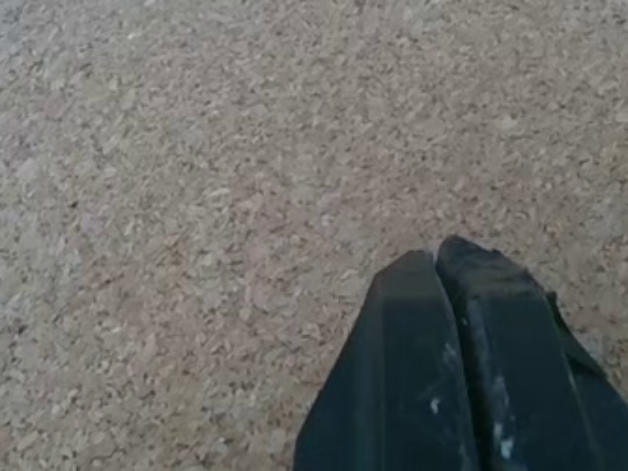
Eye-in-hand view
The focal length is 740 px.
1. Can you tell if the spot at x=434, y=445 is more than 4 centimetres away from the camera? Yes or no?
yes
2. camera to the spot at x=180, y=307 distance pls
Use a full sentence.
In camera coordinates, the spot at x=180, y=307 has a depth of 11.5 centimetres.
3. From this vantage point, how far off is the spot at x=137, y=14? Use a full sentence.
The estimated depth of the spot at x=137, y=14 from the camera is 15.8 centimetres.
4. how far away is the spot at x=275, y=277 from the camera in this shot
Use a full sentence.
Looking through the camera, the spot at x=275, y=277 is about 11.3 centimetres away.
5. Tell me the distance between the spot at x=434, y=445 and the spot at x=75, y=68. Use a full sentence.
A string stretched from the spot at x=434, y=445 to the spot at x=75, y=68 would measure 12.1 centimetres.
